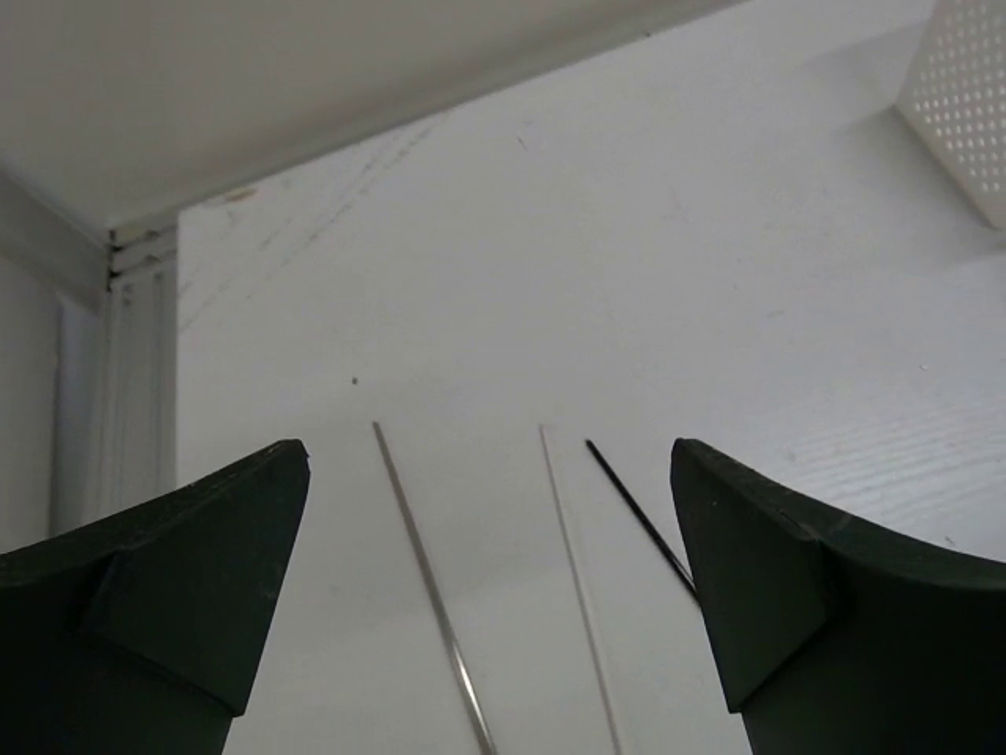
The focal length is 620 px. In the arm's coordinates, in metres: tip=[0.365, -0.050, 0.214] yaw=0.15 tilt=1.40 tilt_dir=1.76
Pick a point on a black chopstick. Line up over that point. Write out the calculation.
Black chopstick: pixel (635, 511)
Where the gripper would land: (580, 598)
Error right in the image: about 0.034 m
Error up in the image: about 0.043 m
Image right, in the arm's axes = (cos(yaw), sin(yaw)) = (cos(0.15), sin(0.15)) = (0.989, 0.149)
Image up, in the arm's axes = (-sin(yaw), cos(yaw)) = (-0.149, 0.989)
Move = error right * image right + error up * image up = 0.034 * (0.989, 0.149) + 0.043 * (-0.149, 0.989) = (0.027, 0.048) m
Goal = tip + move = (0.365, -0.050) + (0.027, 0.048) = (0.392, -0.002) m
Length of the move = sqrt(0.027^2 + 0.048^2) = 0.055 m
Lined up already (within 0.02 m)? 0.055 >= 0.02, so no
